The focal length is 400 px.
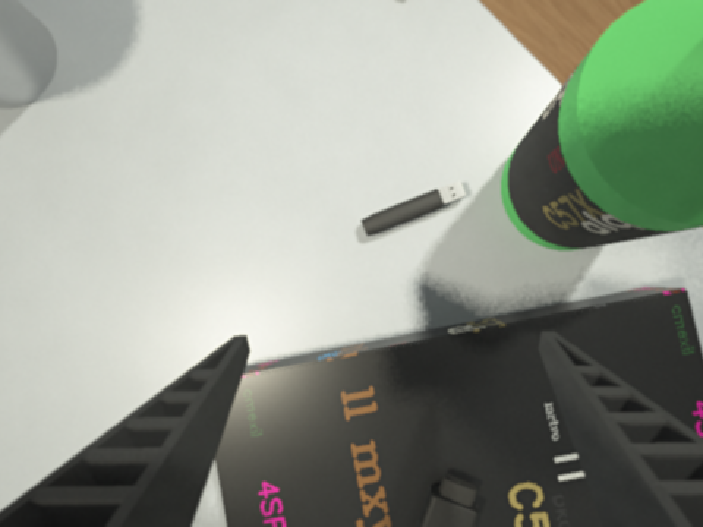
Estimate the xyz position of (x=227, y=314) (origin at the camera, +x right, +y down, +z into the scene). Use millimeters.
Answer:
(-64, 27, 221)

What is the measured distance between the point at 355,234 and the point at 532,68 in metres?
0.127

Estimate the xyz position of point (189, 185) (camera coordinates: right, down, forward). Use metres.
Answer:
(-0.086, -0.042, 0.228)

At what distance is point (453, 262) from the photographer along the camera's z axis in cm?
20.4

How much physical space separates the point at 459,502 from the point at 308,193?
0.160 metres

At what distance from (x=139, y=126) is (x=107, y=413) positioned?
0.155 m

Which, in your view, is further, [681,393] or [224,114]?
[224,114]

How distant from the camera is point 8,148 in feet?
0.803

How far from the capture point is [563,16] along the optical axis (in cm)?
97.1

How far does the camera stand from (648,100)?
0.090 meters

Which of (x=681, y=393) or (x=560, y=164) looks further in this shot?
(x=681, y=393)

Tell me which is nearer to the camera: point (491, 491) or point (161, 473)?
point (161, 473)

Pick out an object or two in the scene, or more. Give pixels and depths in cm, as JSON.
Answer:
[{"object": "plug", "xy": [412, 208], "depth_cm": 19.9}, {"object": "book", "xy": [450, 416], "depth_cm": 17.2}, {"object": "bottle", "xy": [684, 119], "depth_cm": 8.5}]

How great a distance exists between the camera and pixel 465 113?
207 mm

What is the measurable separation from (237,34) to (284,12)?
0.028m

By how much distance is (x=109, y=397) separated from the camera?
9.03 inches

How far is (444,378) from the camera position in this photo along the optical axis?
6.81 inches

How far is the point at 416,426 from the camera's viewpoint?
174mm
